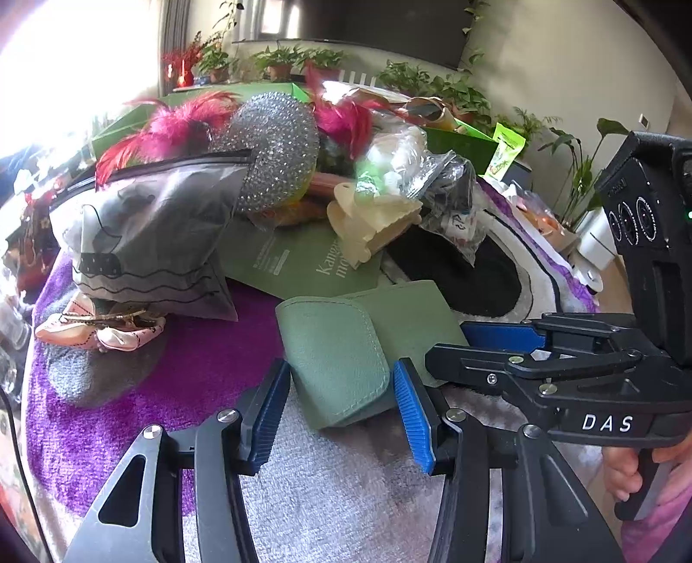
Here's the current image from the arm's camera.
Question: How far does the green wallet at 346,359 lie from the point of view of this shot? Tell me briefly.
Answer: The green wallet at 346,359 has a depth from the camera of 11.8 cm.

Question: How far does the rhinestone ball at 277,147 lie from the point of view of this shot? Tell me briefly.
Answer: The rhinestone ball at 277,147 has a depth from the camera of 11.8 cm.

Question: How far does the dark green booklet at 299,259 lie from the point of view of this shot? Tell me briefly.
Answer: The dark green booklet at 299,259 has a depth from the camera of 17.0 cm.

Question: How far does the spot at pixel 254,438 lie from the point of view of this shot? Tell me briefly.
Answer: The spot at pixel 254,438 has a depth from the camera of 6.8 cm.

Question: How far does the grey zip pouch at 159,242 lie from the point of view of this shot? Tell me briefly.
Answer: The grey zip pouch at 159,242 has a depth from the camera of 10.6 cm.

Question: How far does the spot at pixel 329,384 lie from the point of view of this shot? Tell me briefly.
Answer: The spot at pixel 329,384 has a depth from the camera of 11.2 cm.

Question: Along the viewing direction, how far away is the spot at pixel 547,193? Tell me briefly.
Answer: From where the picture was taken, the spot at pixel 547,193 is about 116.0 cm away.

Question: Quick one: depth of the spot at pixel 441,147? Tell me briefly.
Answer: The camera sees the spot at pixel 441,147 at a depth of 28.7 cm.

